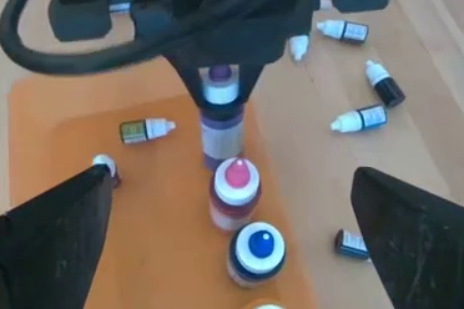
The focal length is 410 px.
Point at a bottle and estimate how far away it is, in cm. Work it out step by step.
Location: (366, 117)
Opposite edges: (330, 125), (385, 114)
Apparent size = sqrt((385 - 330)^2 + (125 - 114)^2) = 56 px
Actual size: about 4.8 cm
Distance from the camera = focal length * actual size / apparent size = 410 * 4.8 / 56 = 35.1 cm
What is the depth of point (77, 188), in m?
0.087
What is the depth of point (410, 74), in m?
0.391
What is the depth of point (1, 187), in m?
0.355
